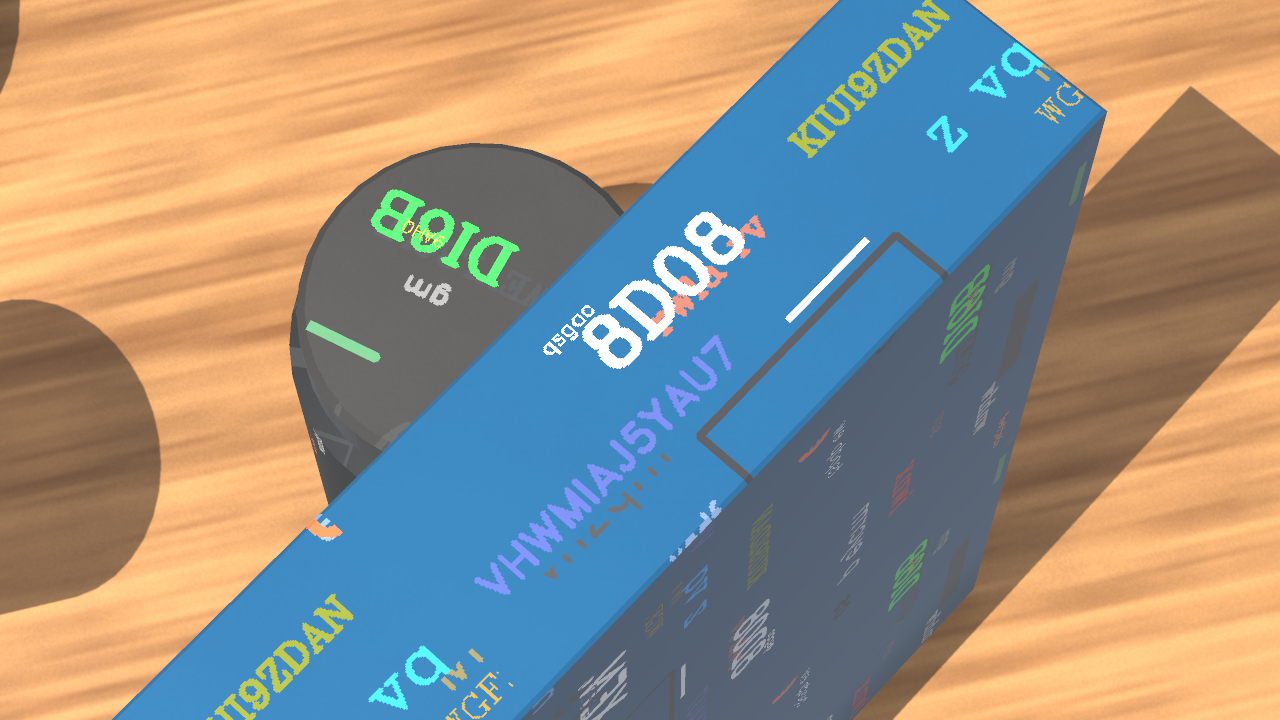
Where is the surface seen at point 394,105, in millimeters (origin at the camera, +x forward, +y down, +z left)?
(881, -67, 65)

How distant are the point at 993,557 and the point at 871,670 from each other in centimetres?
6.0

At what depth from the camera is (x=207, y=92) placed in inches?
34.76

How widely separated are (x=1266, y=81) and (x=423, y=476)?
0.396m

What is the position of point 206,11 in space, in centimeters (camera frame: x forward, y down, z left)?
(89.2, -9.3, 11.6)

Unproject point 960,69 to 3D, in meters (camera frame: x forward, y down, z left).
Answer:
(0.583, -0.051, -0.056)

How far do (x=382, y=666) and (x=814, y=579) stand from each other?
0.452 ft

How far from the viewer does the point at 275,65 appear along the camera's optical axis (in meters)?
0.886

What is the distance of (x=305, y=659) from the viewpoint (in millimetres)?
543

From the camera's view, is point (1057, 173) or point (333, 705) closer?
point (333, 705)

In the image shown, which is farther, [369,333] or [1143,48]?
[1143,48]

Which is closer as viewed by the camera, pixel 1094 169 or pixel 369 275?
pixel 369 275

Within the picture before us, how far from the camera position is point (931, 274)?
568 millimetres

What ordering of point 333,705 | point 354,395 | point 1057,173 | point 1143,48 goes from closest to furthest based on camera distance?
point 333,705, point 1057,173, point 354,395, point 1143,48

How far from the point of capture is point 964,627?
826 mm

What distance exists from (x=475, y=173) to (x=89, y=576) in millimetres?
167

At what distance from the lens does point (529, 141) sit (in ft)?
2.877

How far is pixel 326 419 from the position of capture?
736 millimetres

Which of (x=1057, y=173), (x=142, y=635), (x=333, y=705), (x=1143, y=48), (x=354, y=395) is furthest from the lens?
(x=1143, y=48)

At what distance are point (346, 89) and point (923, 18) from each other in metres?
0.323

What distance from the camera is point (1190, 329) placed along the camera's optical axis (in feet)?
2.807

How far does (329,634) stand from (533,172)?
0.705 ft

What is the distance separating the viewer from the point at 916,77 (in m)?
0.582
